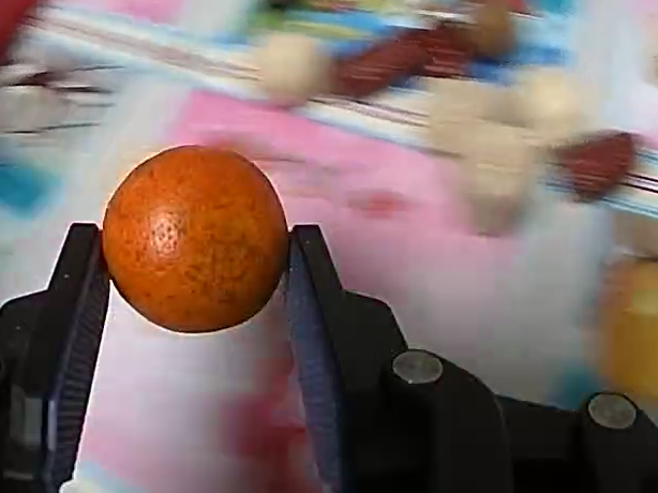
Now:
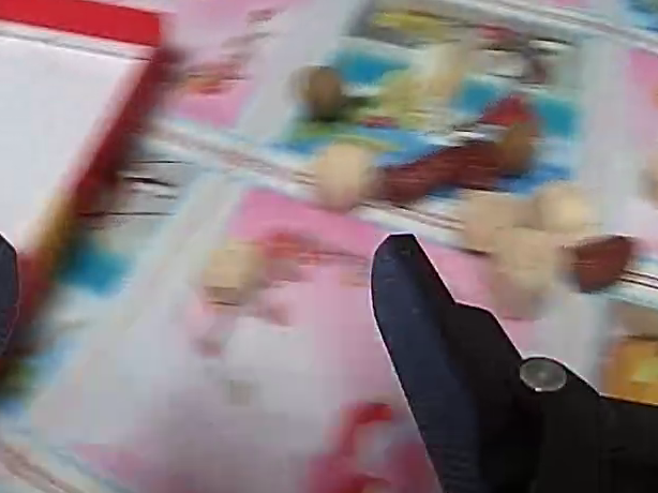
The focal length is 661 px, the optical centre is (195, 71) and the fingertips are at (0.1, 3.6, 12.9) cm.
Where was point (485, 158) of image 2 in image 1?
[459, 41]
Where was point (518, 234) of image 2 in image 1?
[495, 131]
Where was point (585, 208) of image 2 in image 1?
[580, 98]
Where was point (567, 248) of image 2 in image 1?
[555, 147]
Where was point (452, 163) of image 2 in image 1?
[418, 49]
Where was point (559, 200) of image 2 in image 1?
[548, 90]
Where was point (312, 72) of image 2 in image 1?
out of view
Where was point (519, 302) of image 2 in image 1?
[495, 214]
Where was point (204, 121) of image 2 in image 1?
[140, 19]
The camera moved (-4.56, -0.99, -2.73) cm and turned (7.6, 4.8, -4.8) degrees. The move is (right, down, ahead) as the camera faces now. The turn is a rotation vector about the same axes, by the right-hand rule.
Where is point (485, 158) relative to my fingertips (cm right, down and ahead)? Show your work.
Same point in image 1: (459, 41)
Lens distortion: too large to triangulate
Depth by eye ≈ 23.3 cm
Right of the camera ≈ 11.1 cm
Down from the camera ≈ 3.3 cm
Offset = (right, down, depth) − fingertips = (11.1, 3.3, 23.3) − (0.1, 3.6, 12.9) = (11.0, -0.3, 10.4) cm
Between the fingers? no
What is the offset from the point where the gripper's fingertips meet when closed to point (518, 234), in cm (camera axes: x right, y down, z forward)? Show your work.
Same point in image 1: (495, 131)
Lens distortion: too large to triangulate
Depth by eye ≈ 19.4 cm
Right of the camera ≈ 10.6 cm
Down from the camera ≈ 5.3 cm
Offset = (right, down, depth) − fingertips = (10.6, 5.3, 19.4) − (0.1, 3.6, 12.9) = (10.5, 1.7, 6.5) cm
Between the fingers? no
